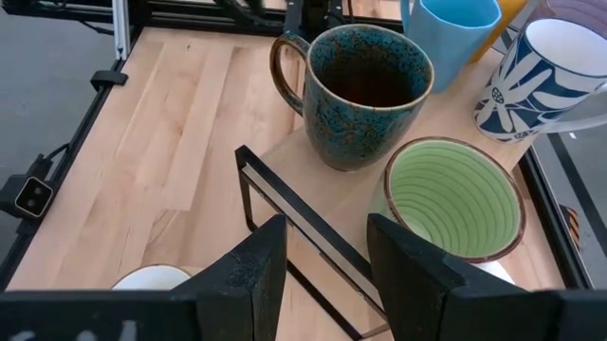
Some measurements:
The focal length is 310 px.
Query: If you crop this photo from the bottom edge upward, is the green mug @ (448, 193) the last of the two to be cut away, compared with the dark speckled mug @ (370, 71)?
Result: No.
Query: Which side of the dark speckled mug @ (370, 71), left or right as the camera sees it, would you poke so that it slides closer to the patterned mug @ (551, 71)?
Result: Left.
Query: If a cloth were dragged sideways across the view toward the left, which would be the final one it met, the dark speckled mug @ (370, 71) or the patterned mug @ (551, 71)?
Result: The dark speckled mug.
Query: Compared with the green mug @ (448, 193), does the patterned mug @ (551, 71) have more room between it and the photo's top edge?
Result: No.
